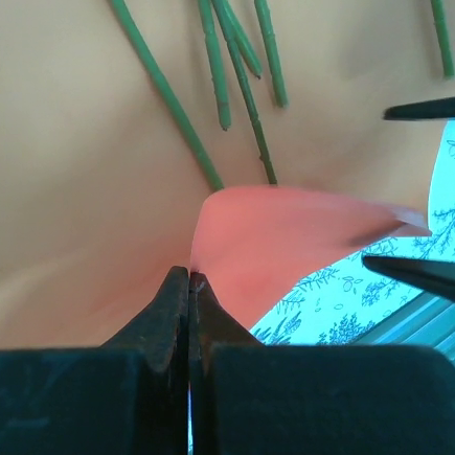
Would the tool's pointing direction hit within 3 cm of the orange sheet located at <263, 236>? Yes or no?
Answer:
No.
What's the range from the camera to the green stem located at <181, 116> in cm?
Answer:
17.8 cm.
gripper pushed 8.5 cm where it points... still short of the orange sheet? Yes or no?
Answer:
No.
Where is the green stem located at <181, 116> left-right relative to the gripper fingers, and how far in cm?
Answer:
0.4 cm to the left.
